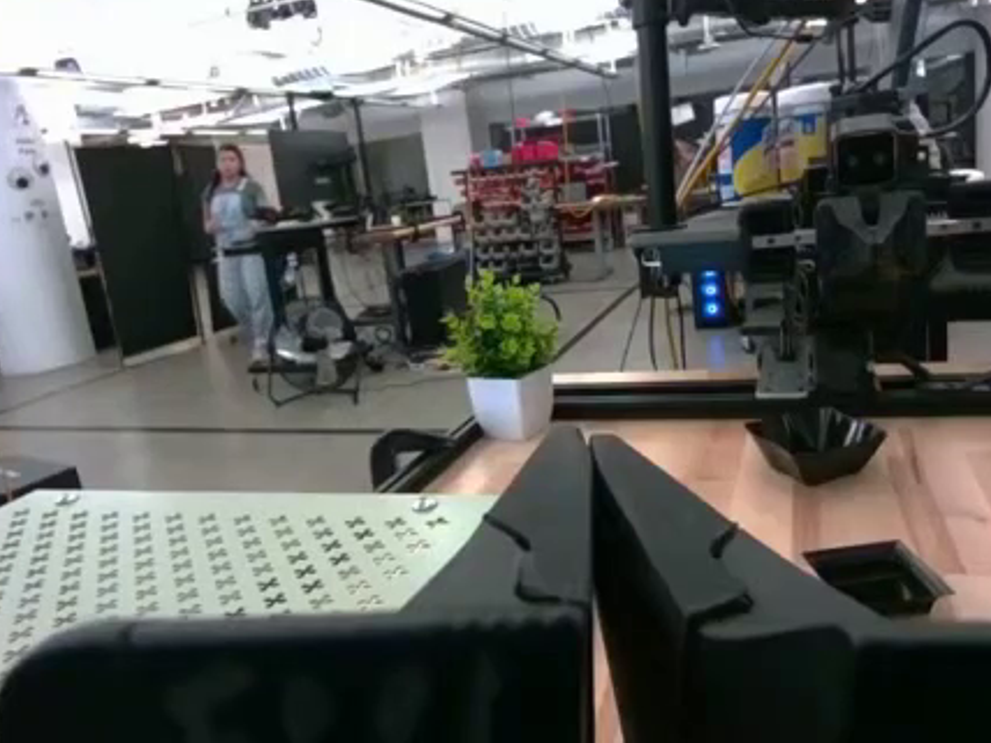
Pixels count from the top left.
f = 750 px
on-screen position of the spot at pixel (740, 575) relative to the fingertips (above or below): Below.
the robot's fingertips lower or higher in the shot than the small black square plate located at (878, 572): Higher.
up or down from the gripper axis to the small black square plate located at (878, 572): Down.
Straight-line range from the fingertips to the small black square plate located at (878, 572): 35.6 cm.
